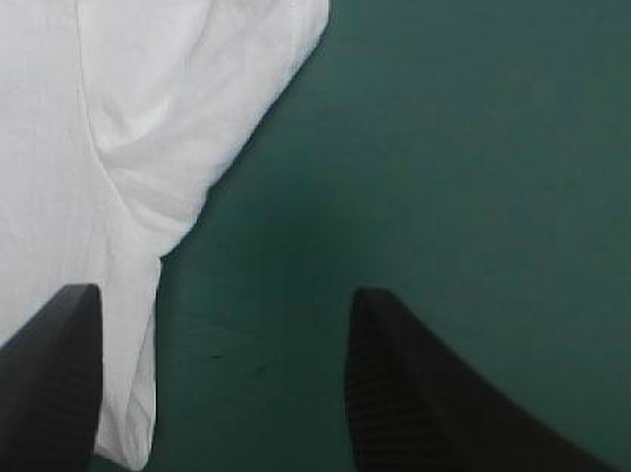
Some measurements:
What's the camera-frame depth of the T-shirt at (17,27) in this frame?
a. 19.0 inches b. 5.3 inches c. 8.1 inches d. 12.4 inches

d. 12.4 inches

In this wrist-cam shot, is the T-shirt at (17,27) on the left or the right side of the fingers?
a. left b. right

a. left

